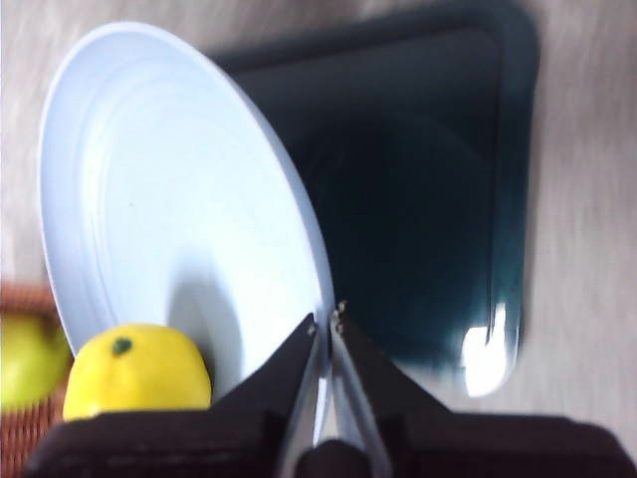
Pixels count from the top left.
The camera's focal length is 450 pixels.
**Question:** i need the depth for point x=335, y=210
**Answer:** 237 mm

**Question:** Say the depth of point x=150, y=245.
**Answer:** 218 mm

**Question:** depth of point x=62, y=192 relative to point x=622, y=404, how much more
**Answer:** 48 mm

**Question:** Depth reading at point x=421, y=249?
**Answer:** 212 mm

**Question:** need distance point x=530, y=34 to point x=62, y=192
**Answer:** 224 mm

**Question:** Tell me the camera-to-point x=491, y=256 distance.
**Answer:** 194 mm

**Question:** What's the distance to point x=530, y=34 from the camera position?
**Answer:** 176 mm

